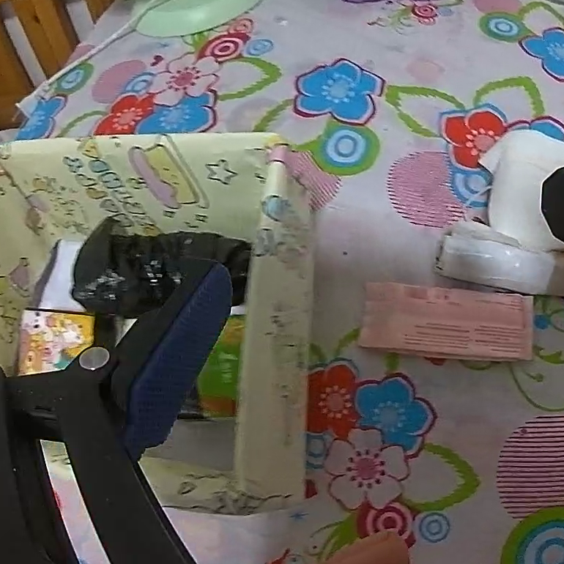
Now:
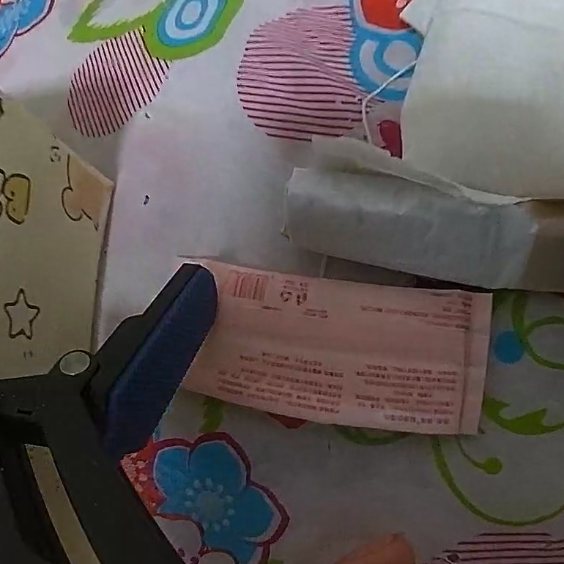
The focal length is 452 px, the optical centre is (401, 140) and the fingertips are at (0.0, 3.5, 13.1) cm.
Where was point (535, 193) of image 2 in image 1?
[555, 248]
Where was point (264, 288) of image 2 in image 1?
[426, 293]
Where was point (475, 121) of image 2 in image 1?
[525, 217]
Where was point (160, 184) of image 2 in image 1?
[351, 245]
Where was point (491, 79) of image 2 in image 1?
[533, 196]
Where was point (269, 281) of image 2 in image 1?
[428, 290]
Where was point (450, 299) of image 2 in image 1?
[514, 297]
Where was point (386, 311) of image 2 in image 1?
[487, 302]
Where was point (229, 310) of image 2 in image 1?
[409, 304]
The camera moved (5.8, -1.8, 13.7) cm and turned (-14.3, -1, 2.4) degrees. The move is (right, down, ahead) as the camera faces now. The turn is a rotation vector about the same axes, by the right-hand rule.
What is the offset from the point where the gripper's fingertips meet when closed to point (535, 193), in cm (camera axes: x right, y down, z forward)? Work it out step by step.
Same point in image 1: (555, 248)
Lens distortion: too large to triangulate
Depth ≈ 11.2 cm
Right of the camera ≈ 3.5 cm
Down from the camera ≈ 1.4 cm
From the fingertips = (right, down, depth) - fingertips = (3.5, 1.4, 11.2) - (0.0, 3.5, 13.1) = (3.5, -2.1, -1.9) cm
Between the fingers? no
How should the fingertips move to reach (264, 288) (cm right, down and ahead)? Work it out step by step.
Same point in image 1: (426, 293)
Lens distortion: large, but it has little effect on this depth
Corrected for the turn = (426, 293) rotated by (14.3, 1, -2.4) degrees = (436, 174)
Parallax in x = 436 - 264 = 172 px
Pixels from centre = 436 - 401 = 35 px
Depth = (focal length · move right - pixels from centre · move ahead) / parallax = (452 · 5.8 - 35 · 13.7) / 172 = (2621.6 - 479.5) / 172 = 2142.1 / 172 = 12.5 cm
Right of the camera ≈ -4.0 cm
Down from the camera ≈ 4.4 cm
From the fingertips = (right, down, depth) - fingertips = (-4.0, 4.4, 12.5) - (0.0, 3.5, 13.1) = (-4.0, 0.9, -0.6) cm
Between the fingers? maybe
